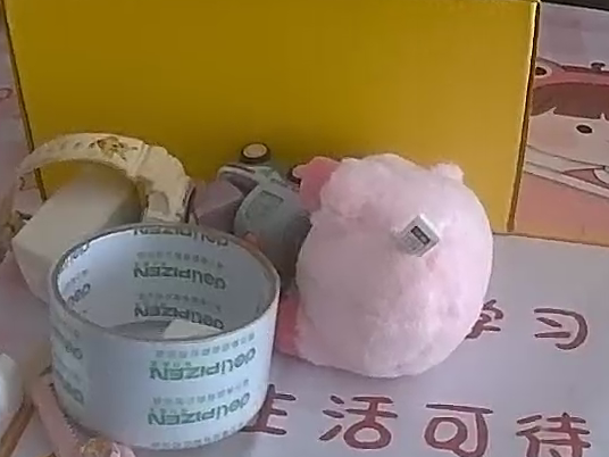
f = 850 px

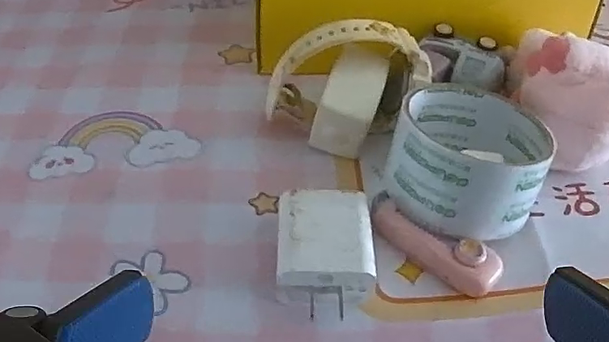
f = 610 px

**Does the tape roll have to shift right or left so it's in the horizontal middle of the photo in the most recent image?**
left

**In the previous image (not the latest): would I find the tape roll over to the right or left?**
left

